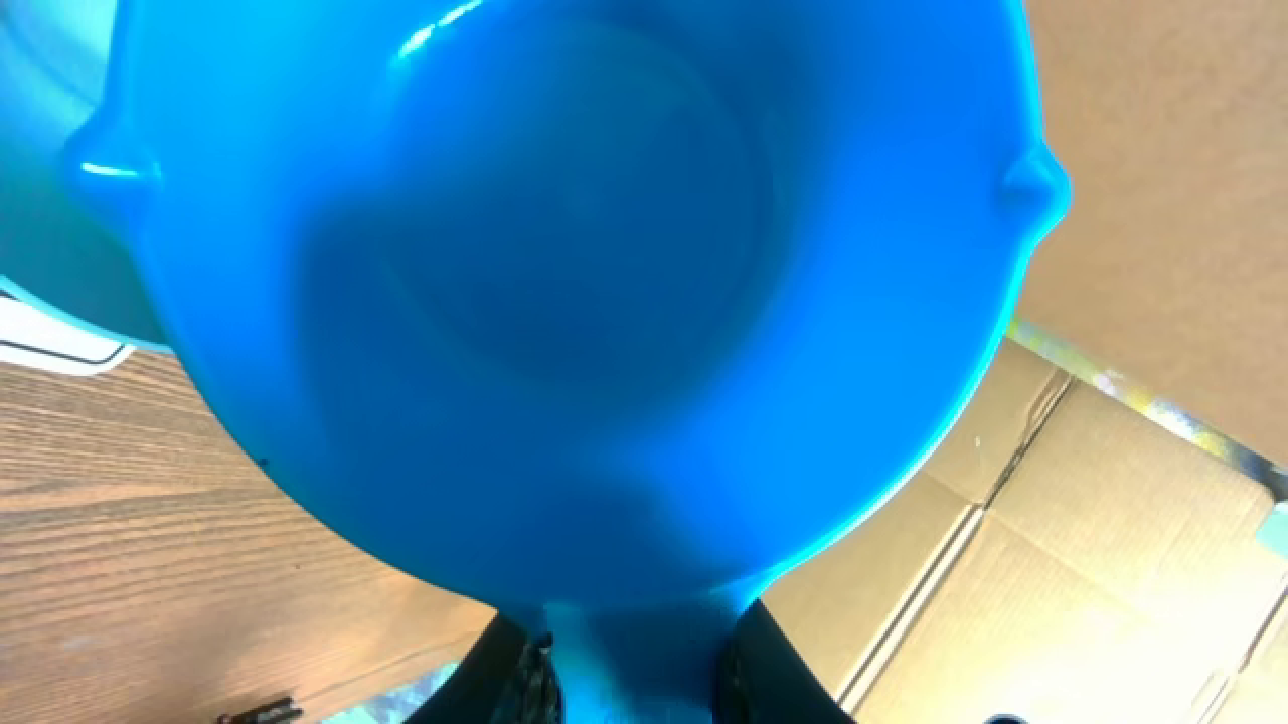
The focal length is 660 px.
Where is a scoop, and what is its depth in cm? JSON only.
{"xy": [578, 254], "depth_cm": 10.4}
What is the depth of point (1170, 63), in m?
0.417
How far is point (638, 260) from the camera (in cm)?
10.4
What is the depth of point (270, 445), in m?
0.066
